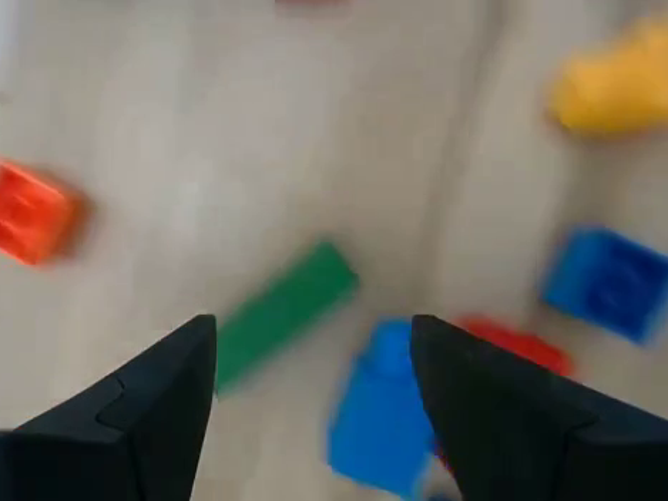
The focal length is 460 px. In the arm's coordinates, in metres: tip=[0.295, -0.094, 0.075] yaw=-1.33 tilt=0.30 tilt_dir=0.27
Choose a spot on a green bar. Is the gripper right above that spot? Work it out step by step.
Green bar: at (299, 296)
Spot straight below the gripper: (295, 300)
Gap right in the picture ≈ 0.001 m
Gap up in the picture ≈ 0.002 m
Picture right, in the arm's axes = (cos(yaw), sin(yaw)) = (cos(-1.33), sin(-1.33)) = (0.238, -0.971)
Picture up, in the arm's axes = (-sin(yaw), cos(yaw)) = (0.971, 0.238)
Move = gap right · picture right + gap up · picture up = 0.001 · (0.238, -0.971) + 0.002 · (0.971, 0.238) = (0.002, 0.000) m
Goal = tip + move = (0.295, -0.094) + (0.002, 0.000) = (0.297, -0.094) m
Distance to move = √(0.002² + 0.000²) = 0.002 m
Lined up (within 0.02 m)? 0.002 < 0.02, so yes
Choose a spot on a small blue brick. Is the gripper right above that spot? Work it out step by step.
Small blue brick: at (616, 282)
Spot straight below the gripper: (295, 300)
Gap right in the picture ≈ 0.118 m
Gap up in the picture ≈ 0.007 m
Picture right, in the arm's axes = (cos(yaw), sin(yaw)) = (cos(-1.33), sin(-1.33)) = (0.238, -0.971)
Picture up, in the arm's axes = (-sin(yaw), cos(yaw)) = (0.971, 0.238)
Move = gap right · picture right + gap up · picture up = 0.118 · (0.238, -0.971) + 0.007 · (0.971, 0.238) = (0.035, -0.113) m
Goal = tip + move = (0.295, -0.094) + (0.035, -0.113) = (0.330, -0.207) m
Distance to move = √(0.035² + (-0.113)²) = 0.118 m
Lined up (within 0.02 m)? 0.118 ≥ 0.02, so no
